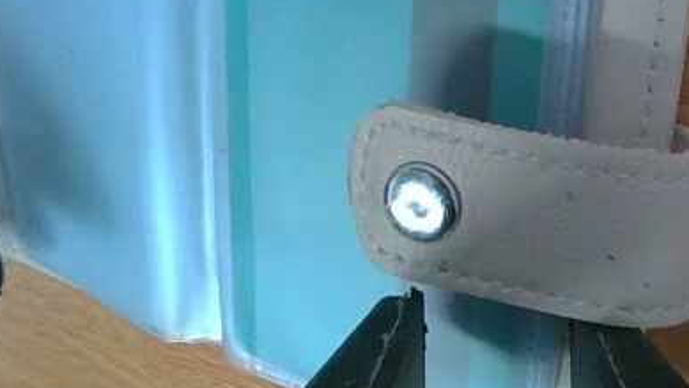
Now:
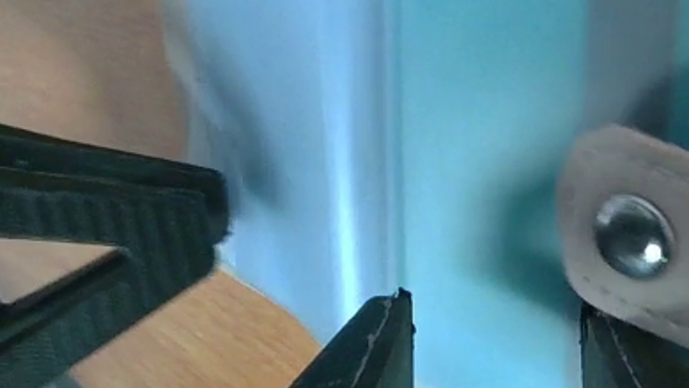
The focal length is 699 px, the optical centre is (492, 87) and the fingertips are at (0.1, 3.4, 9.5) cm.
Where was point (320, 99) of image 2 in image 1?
[130, 85]
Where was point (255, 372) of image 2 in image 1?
[61, 367]
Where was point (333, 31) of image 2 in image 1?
out of view
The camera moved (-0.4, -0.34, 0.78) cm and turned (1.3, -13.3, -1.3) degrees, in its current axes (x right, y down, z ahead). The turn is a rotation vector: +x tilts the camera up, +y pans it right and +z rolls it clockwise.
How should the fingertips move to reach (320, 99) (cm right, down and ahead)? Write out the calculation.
Same point in image 1: (130, 85)
Lens distortion: small
Without the rotation = (130, 85) rotated by (-1.3, 13.3, 1.3) degrees = (317, 95)
Shift in y = 95 − 99 = -4 px, too small to triangulate
Estimated depth ≈ 12.5 cm
Right of the camera = (x − centre x) × depth / focal length = (320 − 492) × 12.5 / 699 = -3.1 cm
Down from the camera = (y − centre y) × depth / focal length = (99 − 87) × 12.5 / 699 = 0.2 cm
Offset = (right, down, depth) − fingertips = (-3.1, 0.2, 12.5) − (0.1, 3.4, 9.5) = (-3.2, -3.2, 3.0) cm
Is that point where the fingertips would close? no
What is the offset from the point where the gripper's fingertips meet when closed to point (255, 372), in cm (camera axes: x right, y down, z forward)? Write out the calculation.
Same point in image 1: (61, 367)
Lens distortion: small
Without the rotation = (61, 367) rotated by (-1.3, 13.3, 1.3) degrees = (252, 348)
Shift in y = 348 − 372 = -24 px
Pixels from centre = 348 − 87 = 261 px
Depth = (focal length × move down − pixels from centre × move ahead) / shift = (699 × (-0.34) − 261 × 0.78) / (-24) = (-237.66 − 203.58) / (-24) = -441.24 / (-24) = 18.4 cm
Right of the camera = (x − centre x) × depth / focal length = (255 − 492) × 18.4 / 699 = -6.2 cm
Down from the camera = (y − centre y) × depth / focal length = (372 − 87) × 18.4 / 699 = 7.5 cm
Offset = (right, down, depth) − fingertips = (-6.2, 7.5, 18.4) − (0.1, 3.4, 9.5) = (-6.3, 4.1, 8.9) cm
Is that point where the fingertips would close? no
